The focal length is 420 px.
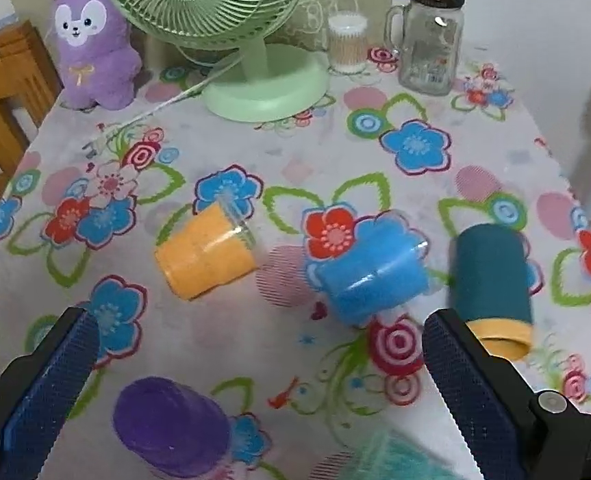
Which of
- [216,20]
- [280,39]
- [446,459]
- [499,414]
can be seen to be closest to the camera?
[499,414]

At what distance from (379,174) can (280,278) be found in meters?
0.16

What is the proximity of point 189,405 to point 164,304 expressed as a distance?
5.95 inches

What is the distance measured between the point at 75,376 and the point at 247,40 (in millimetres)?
408

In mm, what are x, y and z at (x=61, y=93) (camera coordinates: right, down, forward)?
(-399, -245, 609)

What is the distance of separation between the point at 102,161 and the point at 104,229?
12.0 cm

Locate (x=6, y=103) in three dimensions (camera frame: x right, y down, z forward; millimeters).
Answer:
(-550, -251, 635)

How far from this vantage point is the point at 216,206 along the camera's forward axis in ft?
1.13

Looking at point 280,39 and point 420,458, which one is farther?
point 280,39

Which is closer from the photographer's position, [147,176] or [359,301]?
[359,301]

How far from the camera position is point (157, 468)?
25.9 centimetres

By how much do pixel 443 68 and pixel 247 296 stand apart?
366mm

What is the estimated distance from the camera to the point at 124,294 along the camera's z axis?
38.0 cm

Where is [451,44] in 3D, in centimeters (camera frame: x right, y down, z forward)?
(19.8, -23.5, 45.6)

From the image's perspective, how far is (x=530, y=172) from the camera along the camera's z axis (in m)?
0.43

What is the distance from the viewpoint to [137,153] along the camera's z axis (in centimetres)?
49.7

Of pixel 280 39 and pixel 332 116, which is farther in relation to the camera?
pixel 280 39

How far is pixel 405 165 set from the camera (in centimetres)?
45.2

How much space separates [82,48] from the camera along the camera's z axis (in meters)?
0.48

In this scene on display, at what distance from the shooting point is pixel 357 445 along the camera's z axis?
290 mm

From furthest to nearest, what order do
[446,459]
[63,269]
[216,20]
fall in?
[63,269]
[216,20]
[446,459]

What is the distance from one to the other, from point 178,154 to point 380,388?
351mm

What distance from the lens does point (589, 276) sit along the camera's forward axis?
1.137ft
